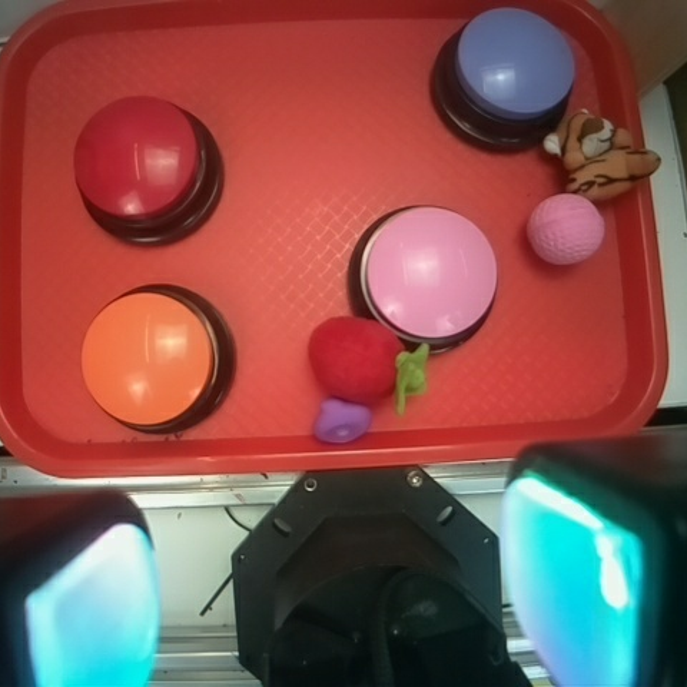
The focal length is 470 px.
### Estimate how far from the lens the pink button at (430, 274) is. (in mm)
252 mm

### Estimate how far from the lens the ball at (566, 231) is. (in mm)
263 mm

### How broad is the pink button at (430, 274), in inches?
3.0 in

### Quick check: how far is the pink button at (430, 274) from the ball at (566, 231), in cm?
8.5 cm

